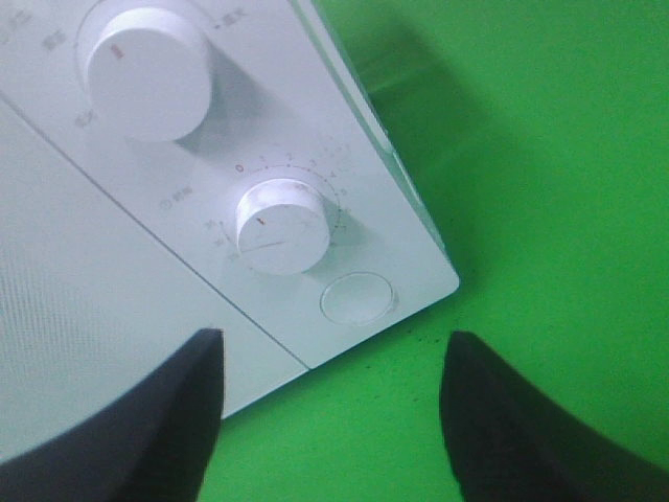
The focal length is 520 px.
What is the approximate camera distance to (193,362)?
0.101m

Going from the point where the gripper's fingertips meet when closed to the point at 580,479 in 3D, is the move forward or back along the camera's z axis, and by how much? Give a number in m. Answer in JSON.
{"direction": "back", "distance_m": 0.056}

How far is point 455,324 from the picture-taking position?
10.54 inches

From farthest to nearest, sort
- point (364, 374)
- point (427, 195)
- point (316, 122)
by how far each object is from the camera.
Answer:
point (427, 195), point (364, 374), point (316, 122)

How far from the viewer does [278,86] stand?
183mm

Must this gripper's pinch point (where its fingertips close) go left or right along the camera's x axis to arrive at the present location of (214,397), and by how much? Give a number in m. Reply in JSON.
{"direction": "left", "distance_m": 0.023}

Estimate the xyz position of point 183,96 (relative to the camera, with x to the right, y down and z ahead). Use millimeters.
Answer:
(-47, -42, 163)

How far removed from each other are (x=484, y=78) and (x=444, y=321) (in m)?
0.220

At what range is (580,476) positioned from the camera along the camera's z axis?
65 millimetres

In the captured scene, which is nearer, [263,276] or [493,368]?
[493,368]

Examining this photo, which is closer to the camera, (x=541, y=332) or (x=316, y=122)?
(x=316, y=122)

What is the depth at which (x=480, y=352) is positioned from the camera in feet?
0.340

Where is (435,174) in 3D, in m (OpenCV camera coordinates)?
(0.069, -0.040, 0.357)

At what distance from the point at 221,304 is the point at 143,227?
0.170ft

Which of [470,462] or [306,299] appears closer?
[470,462]

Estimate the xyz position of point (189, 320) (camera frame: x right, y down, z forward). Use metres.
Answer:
(-0.067, 0.041, 0.242)

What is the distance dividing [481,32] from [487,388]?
0.424 m

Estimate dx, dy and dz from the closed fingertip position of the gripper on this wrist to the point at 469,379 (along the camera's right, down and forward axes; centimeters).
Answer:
(2.7, -0.1, -1.4)

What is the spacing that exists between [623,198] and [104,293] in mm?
252

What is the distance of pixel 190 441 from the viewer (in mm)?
87

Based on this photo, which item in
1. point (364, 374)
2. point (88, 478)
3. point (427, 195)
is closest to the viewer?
point (88, 478)

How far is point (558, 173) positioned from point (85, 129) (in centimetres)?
24.5

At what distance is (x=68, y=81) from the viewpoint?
0.172 m

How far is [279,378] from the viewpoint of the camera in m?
0.277

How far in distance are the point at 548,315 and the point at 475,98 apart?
204 mm

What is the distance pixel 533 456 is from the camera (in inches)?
3.11

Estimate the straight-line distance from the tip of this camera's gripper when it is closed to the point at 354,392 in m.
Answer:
0.163
